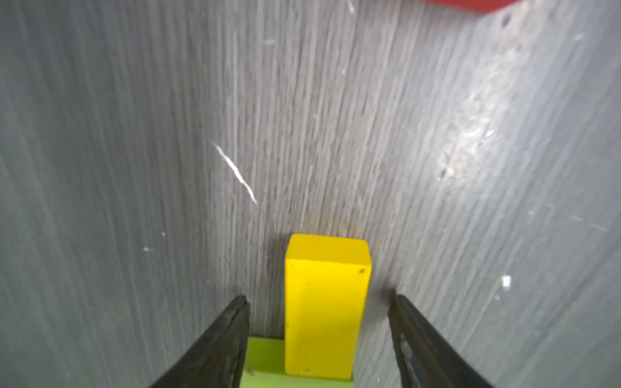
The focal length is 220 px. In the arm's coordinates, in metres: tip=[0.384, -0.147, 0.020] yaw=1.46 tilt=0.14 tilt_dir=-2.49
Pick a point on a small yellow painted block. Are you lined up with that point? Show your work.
Small yellow painted block: at (326, 311)
Going straight down, the gripper lands at: (316, 309)
Error right in the image ~ 0.004 m
Error up in the image ~ 0.010 m
Image right, in the arm's axes = (cos(yaw), sin(yaw)) = (cos(1.46), sin(1.46)) = (0.111, 0.994)
Image up, in the arm's axes = (-sin(yaw), cos(yaw)) = (-0.994, 0.111)
Move = error right * image right + error up * image up = 0.004 * (0.111, 0.994) + 0.010 * (-0.994, 0.111) = (-0.009, 0.005) m
Target = tip + move = (0.384, -0.147) + (-0.009, 0.005) = (0.375, -0.142) m
Distance to move = sqrt((-0.009)**2 + 0.005**2) = 0.010 m
Lined up (within 0.02 m)? 0.010 < 0.02, so yes
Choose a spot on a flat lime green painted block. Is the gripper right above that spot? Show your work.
Flat lime green painted block: at (265, 359)
Going straight down, the gripper lands at: (316, 309)
Error right in the image ~ -0.024 m
Error up in the image ~ -0.027 m
Image right, in the arm's axes = (cos(yaw), sin(yaw)) = (cos(1.46), sin(1.46)) = (0.111, 0.994)
Image up, in the arm's axes = (-sin(yaw), cos(yaw)) = (-0.994, 0.111)
Move = error right * image right + error up * image up = -0.024 * (0.111, 0.994) + (-0.027) * (-0.994, 0.111) = (0.024, -0.027) m
Target = tip + move = (0.384, -0.147) + (0.024, -0.027) = (0.408, -0.174) m
Distance to move = sqrt(0.024**2 + (-0.027)**2) = 0.036 m
Lined up (within 0.02 m)? 0.036 >= 0.02, so no
